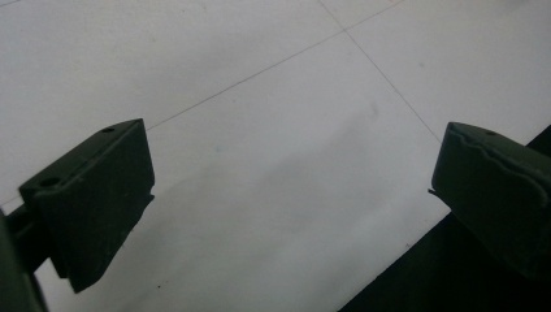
Does point [381, 156] fall at a range of less than 5 cm from the camera?
Answer:
No.
Which is further into the scene, point [199, 195] or point [441, 129]?
Answer:
point [441, 129]
How far from the camera would you say point [439, 241] is? Answer in cm.
Answer:
12
Quick one: depth of point [354, 220]? Answer in cm.
Answer:
12
Depth estimate for point [102, 55], please. Answer in cm.
Answer:
13
